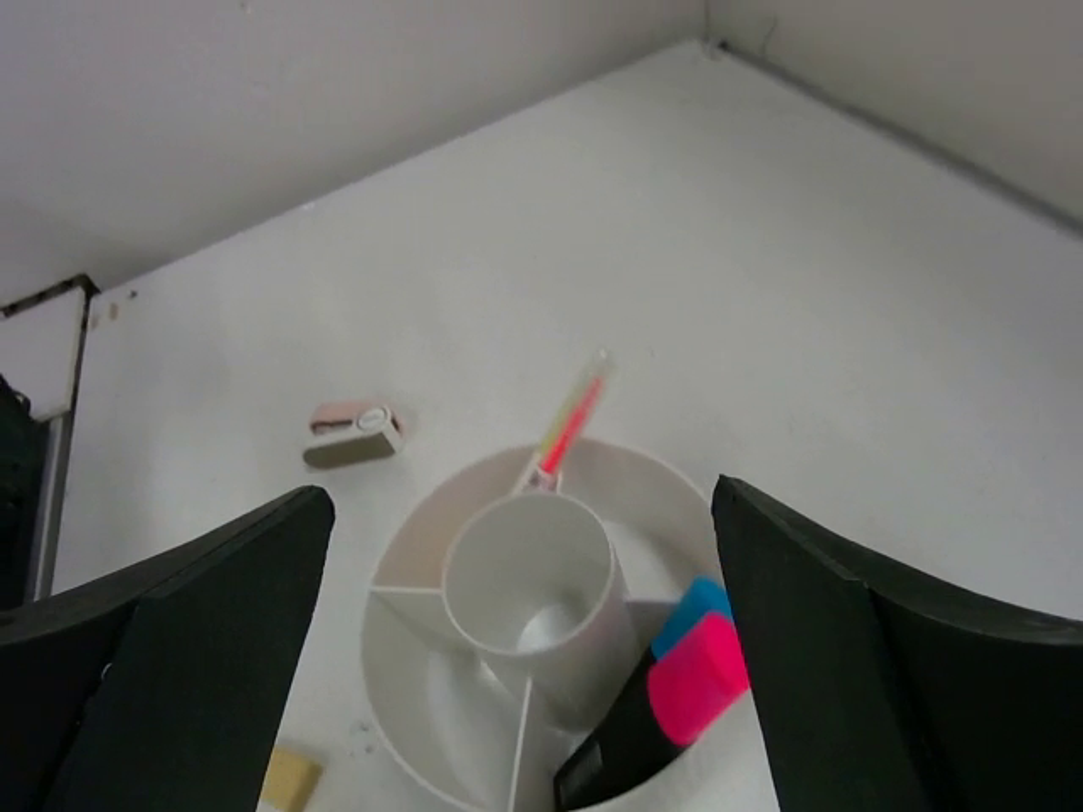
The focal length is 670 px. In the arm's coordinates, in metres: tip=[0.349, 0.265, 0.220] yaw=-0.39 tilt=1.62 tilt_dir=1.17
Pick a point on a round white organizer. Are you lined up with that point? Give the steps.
Round white organizer: at (479, 740)
Spot straight below the gripper: (594, 682)
Gap right in the image ≈ -0.063 m
Gap up in the image ≈ 0.008 m, after correcting for the viewing angle (in raw pixels, the point is below the landing spot)
Image right, in the arm's axes = (cos(yaw), sin(yaw)) = (cos(-0.39), sin(-0.39)) = (0.925, -0.380)
Image up, in the arm's axes = (-sin(yaw), cos(yaw)) = (0.380, 0.925)
Move = gap right * image right + gap up * image up = -0.063 * (0.925, -0.380) + 0.008 * (0.380, 0.925) = (-0.055, 0.031) m
Goal = tip + move = (0.349, 0.265) + (-0.055, 0.031) = (0.294, 0.296) m
Length of the move = sqrt((-0.055)^2 + 0.031^2) = 0.063 m
Lined up (within 0.02 m)? 0.063 >= 0.02, so no
